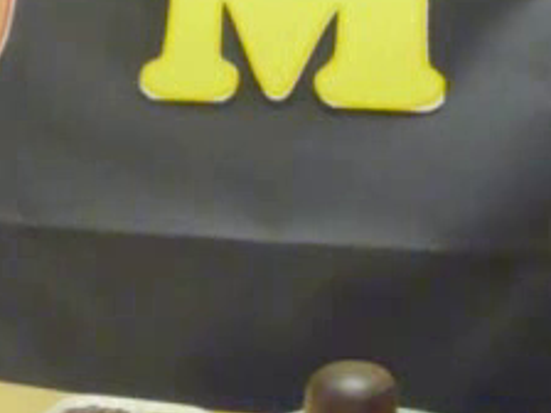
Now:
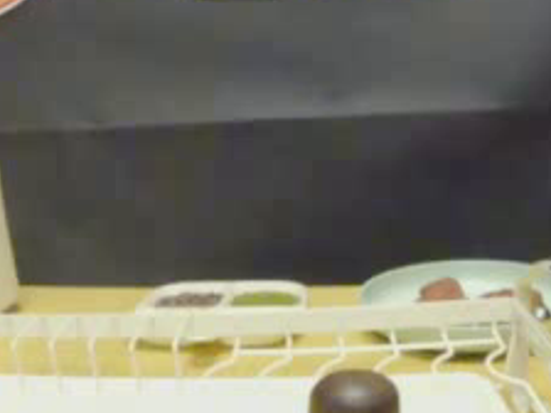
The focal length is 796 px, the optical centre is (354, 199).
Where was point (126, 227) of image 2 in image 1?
[50, 326]
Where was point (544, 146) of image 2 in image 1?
[480, 291]
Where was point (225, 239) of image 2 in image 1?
[146, 351]
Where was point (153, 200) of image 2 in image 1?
[75, 302]
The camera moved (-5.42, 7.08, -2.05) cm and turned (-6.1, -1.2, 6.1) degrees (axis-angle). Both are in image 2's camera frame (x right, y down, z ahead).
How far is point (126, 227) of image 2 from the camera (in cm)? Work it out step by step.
Match in image 1: (50, 326)
Lens distortion: too large to triangulate
Depth by eye ≈ 87.7 cm
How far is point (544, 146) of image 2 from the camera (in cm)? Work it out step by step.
Match in image 1: (480, 291)
Lens distortion: too large to triangulate
Depth by eye ≈ 87.3 cm
